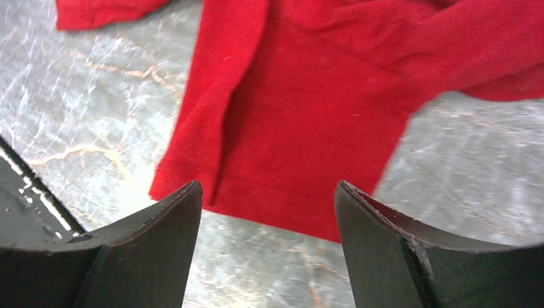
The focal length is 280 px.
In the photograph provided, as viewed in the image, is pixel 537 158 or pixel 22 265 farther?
pixel 537 158

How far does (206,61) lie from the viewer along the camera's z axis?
0.613 ft

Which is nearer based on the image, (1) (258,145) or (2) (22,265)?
(2) (22,265)

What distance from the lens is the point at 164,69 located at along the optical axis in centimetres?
19.9

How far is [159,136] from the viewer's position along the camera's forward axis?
195 mm

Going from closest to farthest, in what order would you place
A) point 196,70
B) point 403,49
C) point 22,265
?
point 22,265, point 403,49, point 196,70

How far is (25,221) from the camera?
19.4 cm

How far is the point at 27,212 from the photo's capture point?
0.638ft

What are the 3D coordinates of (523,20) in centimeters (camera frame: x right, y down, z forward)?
(12.5, -6.6, 13.6)

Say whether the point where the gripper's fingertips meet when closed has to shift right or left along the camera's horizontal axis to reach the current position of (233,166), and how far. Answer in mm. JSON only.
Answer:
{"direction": "left", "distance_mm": 24}

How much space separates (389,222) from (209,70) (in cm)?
14.8

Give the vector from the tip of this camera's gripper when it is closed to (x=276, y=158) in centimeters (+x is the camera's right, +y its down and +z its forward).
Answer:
(0.5, -1.5, 3.7)

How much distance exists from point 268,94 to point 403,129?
0.09m

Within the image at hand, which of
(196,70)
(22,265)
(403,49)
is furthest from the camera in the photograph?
(196,70)

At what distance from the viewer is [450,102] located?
0.610ft

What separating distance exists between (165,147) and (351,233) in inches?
5.41

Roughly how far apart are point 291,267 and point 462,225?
4.52 inches

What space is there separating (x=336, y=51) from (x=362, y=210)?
0.390ft

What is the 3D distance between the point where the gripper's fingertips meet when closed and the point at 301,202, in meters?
0.04

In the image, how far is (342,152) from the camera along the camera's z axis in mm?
185

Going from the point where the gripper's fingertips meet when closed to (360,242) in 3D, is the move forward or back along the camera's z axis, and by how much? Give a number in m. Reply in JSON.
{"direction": "back", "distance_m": 0.043}

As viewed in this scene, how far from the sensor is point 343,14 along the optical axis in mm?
175

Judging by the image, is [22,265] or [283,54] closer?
[22,265]

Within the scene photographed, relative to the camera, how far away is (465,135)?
18.3 cm

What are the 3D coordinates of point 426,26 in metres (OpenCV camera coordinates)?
(0.086, -0.071, 0.152)

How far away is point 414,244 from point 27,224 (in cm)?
24.3

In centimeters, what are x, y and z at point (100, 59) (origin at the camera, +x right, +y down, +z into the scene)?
(-12.5, -7.0, 20.2)
